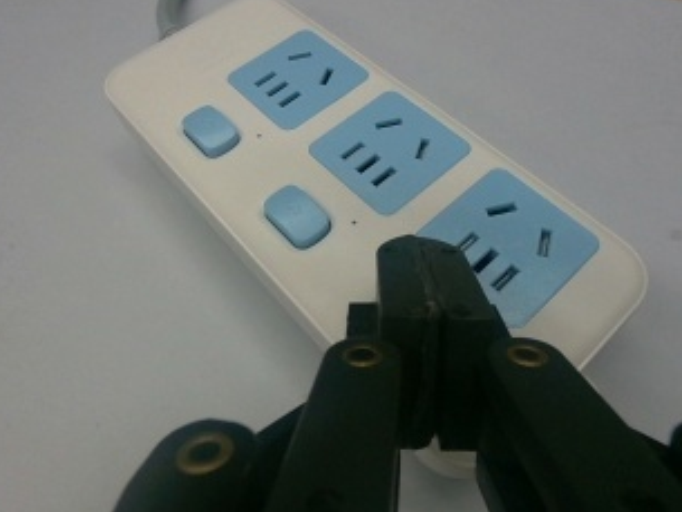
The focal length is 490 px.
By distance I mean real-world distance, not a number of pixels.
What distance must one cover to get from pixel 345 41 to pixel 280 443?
18.3 cm

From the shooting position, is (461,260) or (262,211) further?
(262,211)

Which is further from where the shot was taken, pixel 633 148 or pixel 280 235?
pixel 633 148

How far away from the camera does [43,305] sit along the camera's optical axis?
0.517 ft

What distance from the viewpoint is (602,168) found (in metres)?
0.162

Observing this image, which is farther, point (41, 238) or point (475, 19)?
point (475, 19)

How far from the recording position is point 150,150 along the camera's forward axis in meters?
0.151

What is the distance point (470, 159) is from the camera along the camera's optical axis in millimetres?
131

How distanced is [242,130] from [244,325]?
0.189 feet

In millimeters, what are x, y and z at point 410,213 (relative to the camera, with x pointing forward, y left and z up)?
(124, -18, 11)

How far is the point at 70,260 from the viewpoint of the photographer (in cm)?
16.5

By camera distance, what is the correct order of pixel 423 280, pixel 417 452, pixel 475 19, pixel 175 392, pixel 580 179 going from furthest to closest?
pixel 475 19 > pixel 580 179 > pixel 175 392 > pixel 417 452 > pixel 423 280

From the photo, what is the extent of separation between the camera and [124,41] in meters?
0.222

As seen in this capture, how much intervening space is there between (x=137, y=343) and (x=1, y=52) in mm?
169

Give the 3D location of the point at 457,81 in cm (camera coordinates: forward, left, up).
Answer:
(19.0, -4.6, 6.9)

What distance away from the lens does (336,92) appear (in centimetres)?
14.9

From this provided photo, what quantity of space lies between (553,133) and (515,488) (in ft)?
0.470

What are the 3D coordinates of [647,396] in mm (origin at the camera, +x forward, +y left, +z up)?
(124, -82, -38)

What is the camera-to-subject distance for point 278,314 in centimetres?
14.8

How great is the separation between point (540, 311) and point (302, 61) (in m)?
0.107

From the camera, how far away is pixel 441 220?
12.2 centimetres

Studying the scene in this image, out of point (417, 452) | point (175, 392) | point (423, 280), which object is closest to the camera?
point (423, 280)

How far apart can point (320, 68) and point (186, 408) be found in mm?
109
